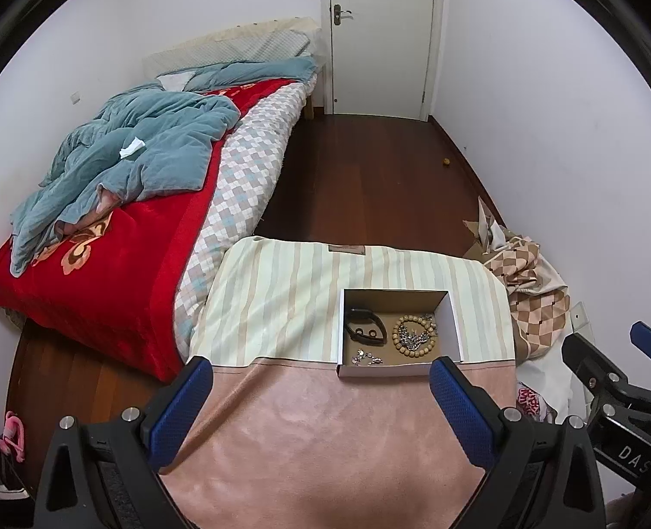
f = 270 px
the spot at (483, 321) distance from viewpoint (inches) = 16.9
distance from camera to the spot at (360, 208) (inches) = 51.0
the spot at (439, 307) or the spot at (247, 211) in front = spot at (439, 307)
